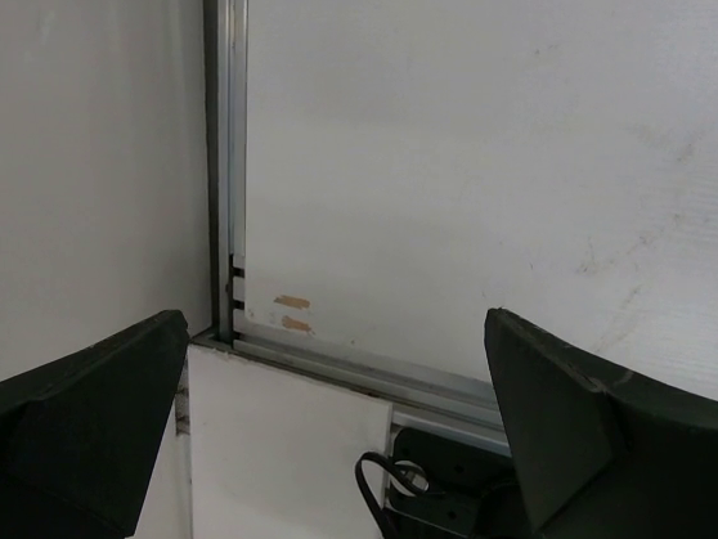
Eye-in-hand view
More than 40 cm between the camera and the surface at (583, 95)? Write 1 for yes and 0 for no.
0
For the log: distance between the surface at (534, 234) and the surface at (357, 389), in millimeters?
approx 177 mm
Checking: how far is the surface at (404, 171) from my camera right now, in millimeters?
The depth is 329 mm.
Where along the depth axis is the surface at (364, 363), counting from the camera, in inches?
15.0 in, roughly.
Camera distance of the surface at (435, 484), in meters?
Approximately 0.376 m.
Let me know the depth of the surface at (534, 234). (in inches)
About 12.0 in from the camera.
